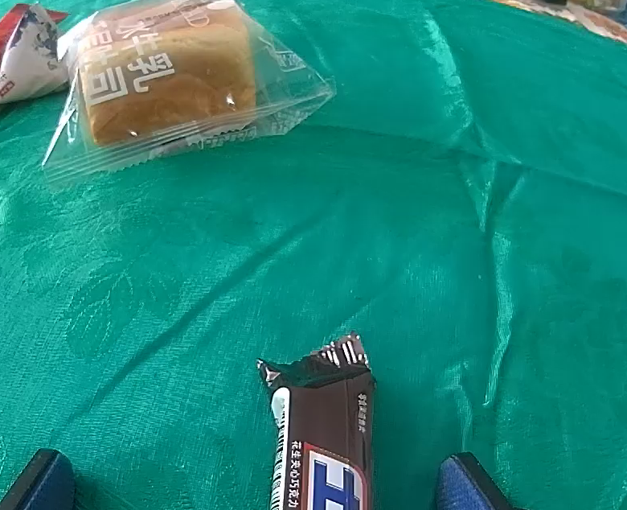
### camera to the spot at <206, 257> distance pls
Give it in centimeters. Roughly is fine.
15 cm

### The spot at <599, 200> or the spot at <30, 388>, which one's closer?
the spot at <30, 388>

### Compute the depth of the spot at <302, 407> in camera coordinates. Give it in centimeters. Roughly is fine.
10 cm

